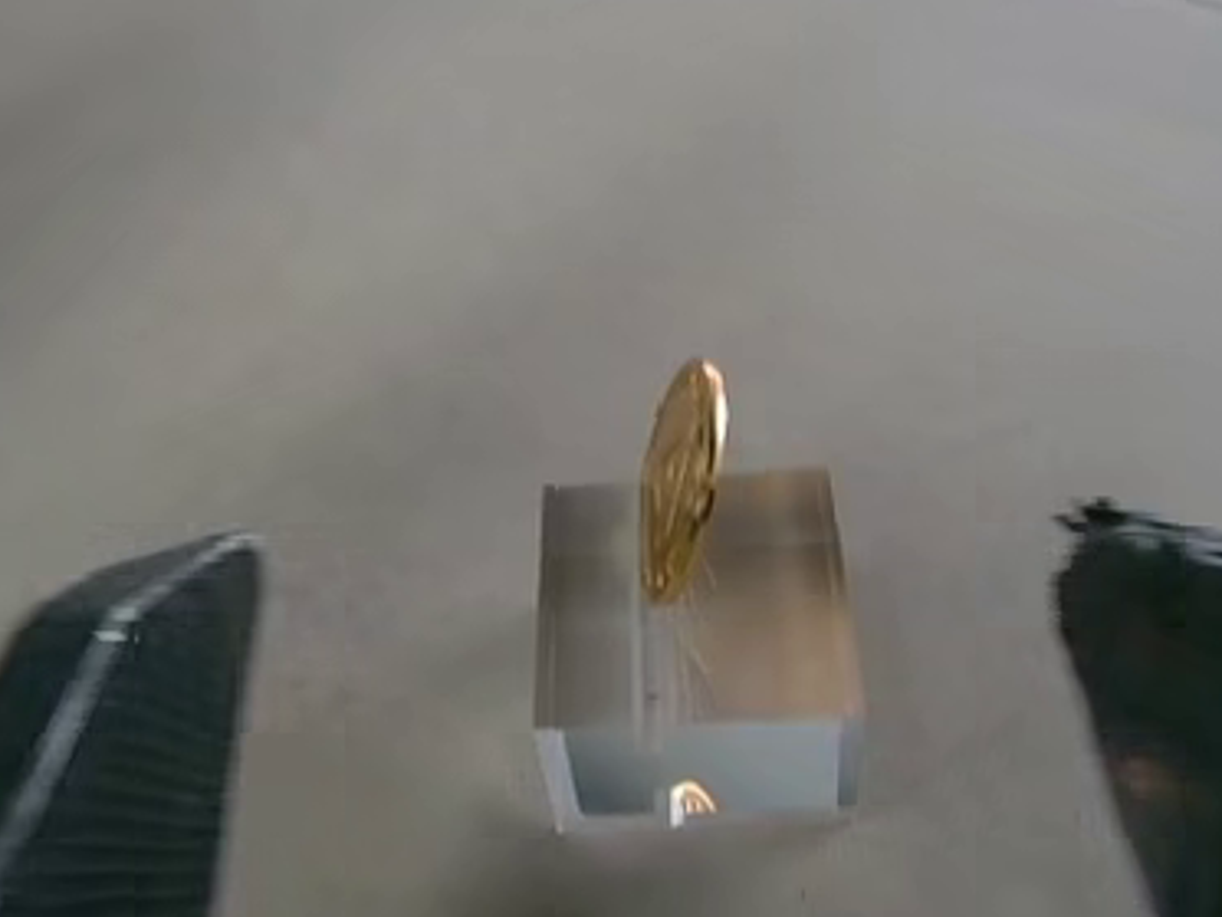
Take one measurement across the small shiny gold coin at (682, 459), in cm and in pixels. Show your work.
Real size ≈ 2.3 cm
Opposite edges: (656, 603), (701, 361)
Apparent size = √((701 - 656)² + (603 - 361)²) = 246 px
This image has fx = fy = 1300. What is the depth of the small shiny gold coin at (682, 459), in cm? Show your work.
Depth = focal length × real size / apparent size = 1300 × 2.3 / 246 = 12.2 cm
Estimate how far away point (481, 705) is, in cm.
13.7
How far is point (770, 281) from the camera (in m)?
0.177
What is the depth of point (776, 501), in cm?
12.6
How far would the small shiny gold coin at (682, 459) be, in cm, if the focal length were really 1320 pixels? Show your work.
Depth = focal length × real size / apparent size = 1320 × 2.3 / 246 = 12.3 cm
